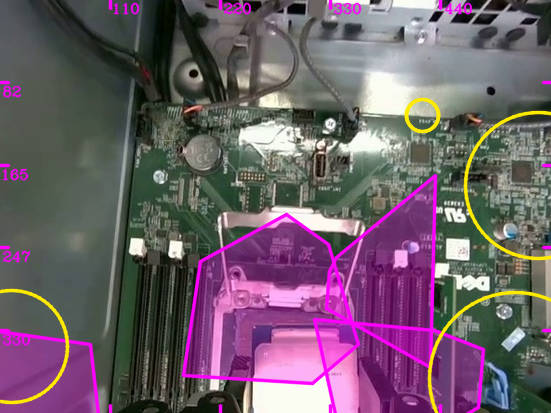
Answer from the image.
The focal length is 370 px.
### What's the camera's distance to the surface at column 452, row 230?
Roughly 8.0 inches.

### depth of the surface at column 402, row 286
Roughly 7.7 inches.

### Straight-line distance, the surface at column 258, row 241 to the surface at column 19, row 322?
Roughly 4.5 inches.

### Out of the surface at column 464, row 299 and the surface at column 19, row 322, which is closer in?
The surface at column 19, row 322.

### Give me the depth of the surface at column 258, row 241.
Roughly 8.0 inches.

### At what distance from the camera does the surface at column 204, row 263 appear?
Roughly 7.9 inches.

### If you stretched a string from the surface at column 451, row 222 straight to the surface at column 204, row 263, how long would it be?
Roughly 5.5 inches.

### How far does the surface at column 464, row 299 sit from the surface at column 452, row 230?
Roughly 1.5 inches.

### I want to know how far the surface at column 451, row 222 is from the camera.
Roughly 8.0 inches.

